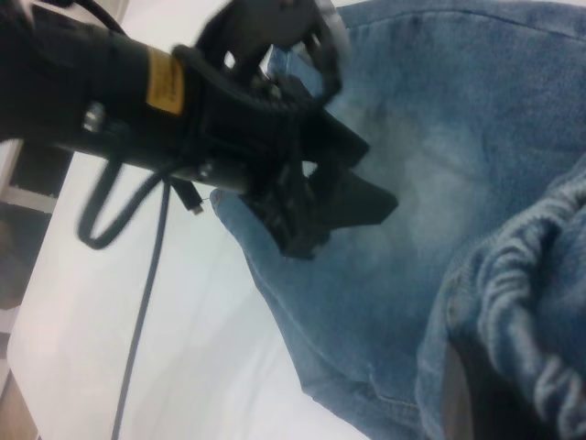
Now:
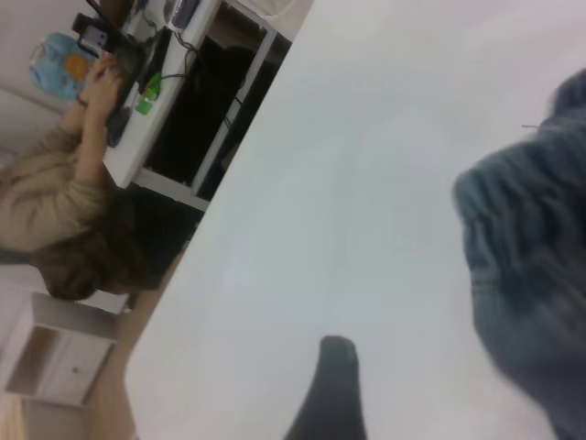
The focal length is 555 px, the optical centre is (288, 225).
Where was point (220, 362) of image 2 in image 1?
[73, 322]
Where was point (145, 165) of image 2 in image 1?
[13, 184]
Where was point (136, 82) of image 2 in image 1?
out of view
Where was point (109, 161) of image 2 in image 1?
out of view
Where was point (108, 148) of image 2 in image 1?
out of view
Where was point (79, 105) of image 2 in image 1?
out of view
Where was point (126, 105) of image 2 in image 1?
out of view
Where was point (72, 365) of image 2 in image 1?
out of view
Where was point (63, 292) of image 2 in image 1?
out of view
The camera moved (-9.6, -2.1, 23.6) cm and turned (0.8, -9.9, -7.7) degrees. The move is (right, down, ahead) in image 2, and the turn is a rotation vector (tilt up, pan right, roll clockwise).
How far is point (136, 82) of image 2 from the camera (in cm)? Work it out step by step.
Match in image 1: out of view, so can't triangulate
Depth ~ 168.5 cm
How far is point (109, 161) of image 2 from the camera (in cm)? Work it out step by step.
Match in image 1: out of view, so can't triangulate
Depth ~ 166.1 cm
